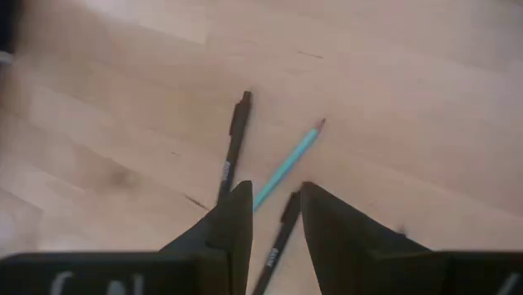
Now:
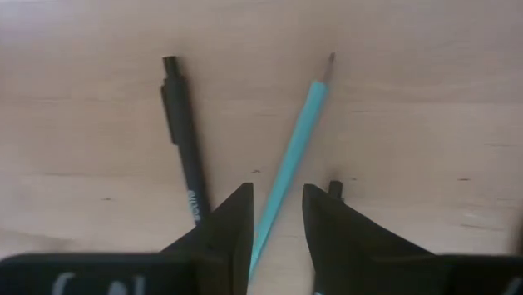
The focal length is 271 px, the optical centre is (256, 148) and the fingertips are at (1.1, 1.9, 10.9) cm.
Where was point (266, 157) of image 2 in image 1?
[275, 158]
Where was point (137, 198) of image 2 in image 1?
[192, 157]
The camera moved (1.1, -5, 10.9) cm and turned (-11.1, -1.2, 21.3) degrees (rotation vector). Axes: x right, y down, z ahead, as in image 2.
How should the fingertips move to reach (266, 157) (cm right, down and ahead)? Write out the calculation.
Match in image 1: (275, 158)
Lens distortion: small
With the camera's turn undone = (275, 158) rotated by (11.1, 1.2, -21.3) degrees = (274, 98)
Parallax in y = 98 - 157 = -59 px
Pixels from centre = 98 - 148 = -50 px
Depth = (focal length · move down - pixels from centre · move ahead) / parallax = (271 · (-5) - (-50) · 10.9) / (-59) = (-1355 - (-545)) / (-59) = -810 / (-59) = 13.7 cm
Right of the camera = (x - centre x) · depth / focal length = (266 - 256) · 13.7 / 271 = 0.5 cm
Down from the camera = (y - centre y) · depth / focal length = (157 - 148) · 13.7 / 271 = 0.5 cm
Offset = (right, down, depth) - fingertips = (0.5, 0.5, 13.7) - (1.1, 1.9, 10.9) = (-0.6, -1.4, 2.8) cm
Would the fingertips close on that exact spot? no
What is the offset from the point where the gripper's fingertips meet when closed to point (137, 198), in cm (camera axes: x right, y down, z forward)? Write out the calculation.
Match in image 1: (192, 157)
Lens distortion: small
With the camera's turn undone = (192, 157) rotated by (11.1, 1.2, -21.3) degrees = (196, 127)
Parallax in y = 127 - 198 = -71 px
Pixels from centre = 127 - 148 = -21 px
Depth = (focal length · move down - pixels from centre · move ahead) / parallax = (271 · (-5) - (-21) · 10.9) / (-71) = (-1355 - (-228.9)) / (-71) = -1126.1 / (-71) = 15.9 cm
Right of the camera = (x - centre x) · depth / focal length = (137 - 256) · 15.9 / 271 = -7.0 cm
Down from the camera = (y - centre y) · depth / focal length = (198 - 148) · 15.9 / 271 = 2.9 cm
Offset = (right, down, depth) - fingertips = (-7.0, 2.9, 15.9) - (1.1, 1.9, 10.9) = (-8.1, 1.0, 5.0) cm
Would the fingertips close on that exact spot? no
